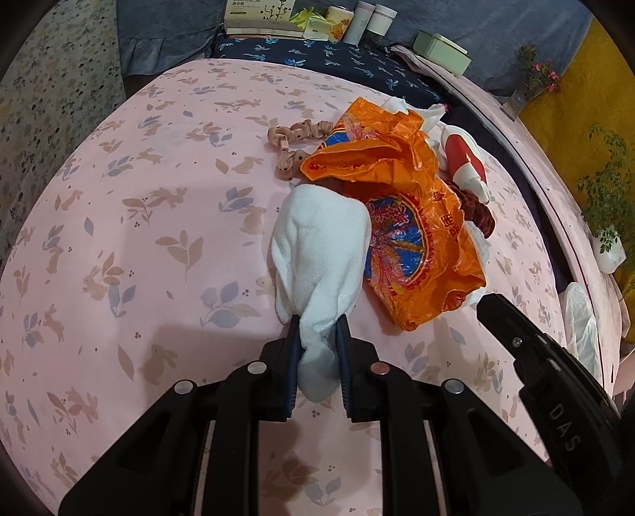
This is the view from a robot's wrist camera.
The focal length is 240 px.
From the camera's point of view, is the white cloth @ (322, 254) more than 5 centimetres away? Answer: Yes
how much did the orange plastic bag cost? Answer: can't tell from the photo
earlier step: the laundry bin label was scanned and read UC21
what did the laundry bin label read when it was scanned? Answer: the laundry bin label read UC21.
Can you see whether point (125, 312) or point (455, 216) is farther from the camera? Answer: Point (455, 216)
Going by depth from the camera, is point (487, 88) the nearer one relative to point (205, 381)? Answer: No
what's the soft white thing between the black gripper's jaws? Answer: it looks like a white sock or a small piece of white cloth.
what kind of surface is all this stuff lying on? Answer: pink fabric with a leaf print
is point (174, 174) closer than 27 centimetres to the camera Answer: Yes
